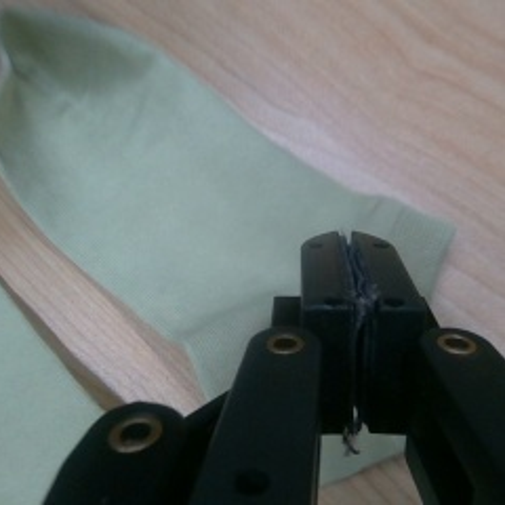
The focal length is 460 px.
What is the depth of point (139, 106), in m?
0.176
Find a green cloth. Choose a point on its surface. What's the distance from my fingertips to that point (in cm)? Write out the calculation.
Where the fingertips would meet: pixel (334, 278), depth ≈ 11.2 cm
Green cloth: pixel (175, 205), depth ≈ 16.0 cm
Ahead = object depth − fingertip depth = 16.0 − 11.2 = 4.8 cm
Right of the fingertips ≈ -5.2 cm
Down from the fingertips ≈ -2.3 cm
Distance = √(ahead² + right² + down²) = √(4.8² + (-5.2)² + (-2.3)²) = 7.4 cm
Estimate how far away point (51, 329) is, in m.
0.145
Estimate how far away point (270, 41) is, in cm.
19.0
